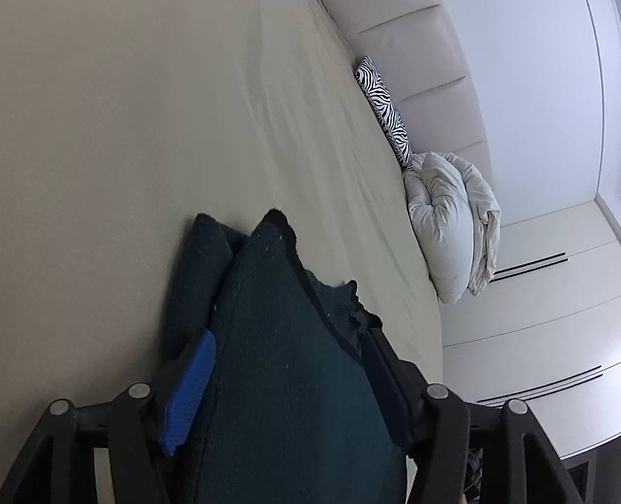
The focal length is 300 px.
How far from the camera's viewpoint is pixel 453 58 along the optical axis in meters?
1.254

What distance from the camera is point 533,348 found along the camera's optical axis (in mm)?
1583

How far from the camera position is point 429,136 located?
1611 millimetres

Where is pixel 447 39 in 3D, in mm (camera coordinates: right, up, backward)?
(776, 1154, -1191)

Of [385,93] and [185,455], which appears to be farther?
[385,93]

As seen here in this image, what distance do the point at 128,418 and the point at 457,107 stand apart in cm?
190.9

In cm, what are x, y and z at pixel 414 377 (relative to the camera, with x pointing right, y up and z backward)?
(3.3, -3.8, -8.2)

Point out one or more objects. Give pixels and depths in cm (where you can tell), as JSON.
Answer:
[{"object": "cream bedsheet", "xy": [95, 138]}, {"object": "zebra-striped cushion", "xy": [386, 109], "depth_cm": 127.4}, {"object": "padded headboard", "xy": [402, 18], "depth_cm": 114.3}, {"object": "dark green garment", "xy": [287, 355]}, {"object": "bundled white duvet", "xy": [454, 229], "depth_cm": 117.4}]

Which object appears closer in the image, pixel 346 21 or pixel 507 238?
pixel 346 21

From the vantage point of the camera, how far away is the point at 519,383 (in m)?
1.512

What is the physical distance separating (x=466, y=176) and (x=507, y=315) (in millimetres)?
1221

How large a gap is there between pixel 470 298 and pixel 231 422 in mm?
2398

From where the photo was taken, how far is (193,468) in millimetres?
90

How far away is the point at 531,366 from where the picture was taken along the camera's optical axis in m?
1.523

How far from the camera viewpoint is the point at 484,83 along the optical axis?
1351 millimetres

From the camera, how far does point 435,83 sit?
54.21 inches

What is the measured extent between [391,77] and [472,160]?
0.775 meters

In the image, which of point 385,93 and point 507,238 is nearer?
point 385,93
